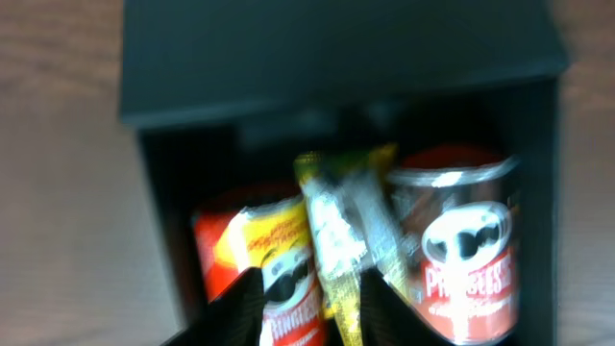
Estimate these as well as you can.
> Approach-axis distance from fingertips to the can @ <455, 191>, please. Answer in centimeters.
6.7
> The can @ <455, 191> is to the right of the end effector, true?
Yes.
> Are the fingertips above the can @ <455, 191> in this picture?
No.
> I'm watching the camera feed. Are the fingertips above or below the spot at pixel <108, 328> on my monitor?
Above.
